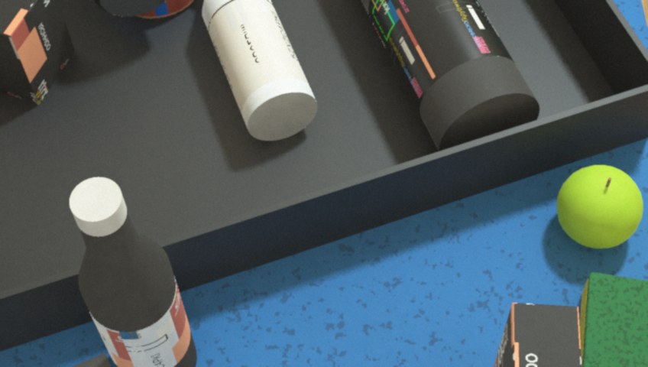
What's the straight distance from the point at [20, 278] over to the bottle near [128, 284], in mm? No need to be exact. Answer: 220
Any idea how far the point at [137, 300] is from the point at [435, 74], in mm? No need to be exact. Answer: 316
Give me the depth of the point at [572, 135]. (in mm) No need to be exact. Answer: 854
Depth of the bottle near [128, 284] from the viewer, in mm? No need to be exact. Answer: 657
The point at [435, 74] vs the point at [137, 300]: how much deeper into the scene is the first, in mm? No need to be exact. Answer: 178
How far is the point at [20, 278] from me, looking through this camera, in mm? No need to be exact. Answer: 841
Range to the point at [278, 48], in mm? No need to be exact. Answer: 887
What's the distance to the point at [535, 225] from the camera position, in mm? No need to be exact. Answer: 860
